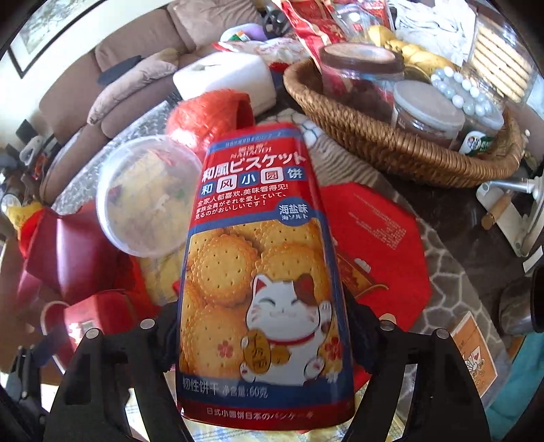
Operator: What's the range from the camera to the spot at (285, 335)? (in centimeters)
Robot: roughly 6.3 centimeters
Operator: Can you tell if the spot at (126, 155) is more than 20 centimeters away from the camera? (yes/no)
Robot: no
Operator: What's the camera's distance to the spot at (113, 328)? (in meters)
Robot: roughly 0.106 meters
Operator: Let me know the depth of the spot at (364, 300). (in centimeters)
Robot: roughly 13.0 centimeters
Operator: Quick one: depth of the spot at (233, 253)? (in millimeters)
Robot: roughly 83 millimeters
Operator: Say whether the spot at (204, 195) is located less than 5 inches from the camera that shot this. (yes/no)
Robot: yes
